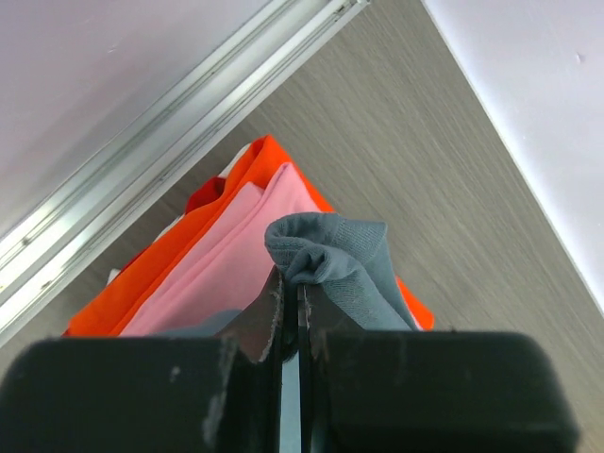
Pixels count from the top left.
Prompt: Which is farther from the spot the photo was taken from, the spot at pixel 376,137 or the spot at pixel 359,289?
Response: The spot at pixel 376,137.

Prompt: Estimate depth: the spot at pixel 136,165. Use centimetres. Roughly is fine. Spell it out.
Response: Thirty-four centimetres.

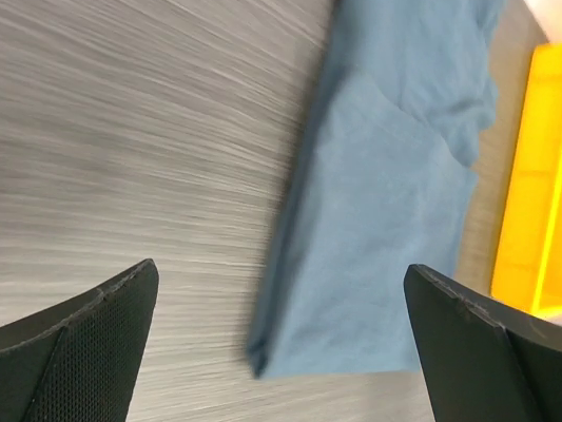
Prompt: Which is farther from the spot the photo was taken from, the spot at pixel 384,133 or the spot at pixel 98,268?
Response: The spot at pixel 384,133.

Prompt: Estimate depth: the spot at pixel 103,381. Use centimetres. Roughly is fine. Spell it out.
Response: Eleven centimetres.

